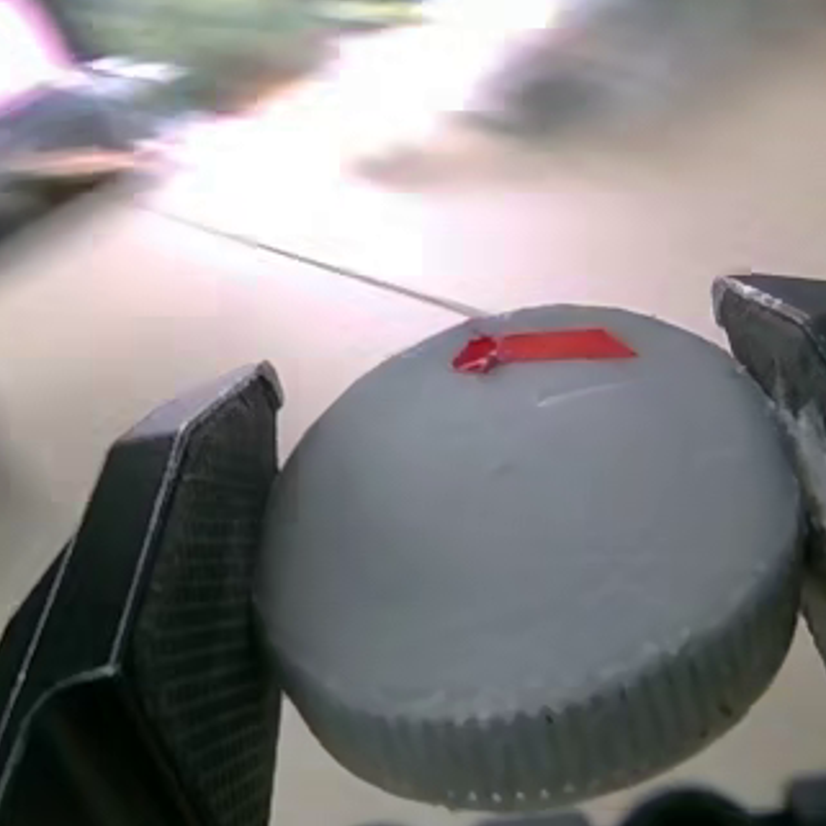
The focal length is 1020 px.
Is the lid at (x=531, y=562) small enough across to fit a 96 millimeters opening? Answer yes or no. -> yes
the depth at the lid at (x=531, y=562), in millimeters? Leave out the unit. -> 76
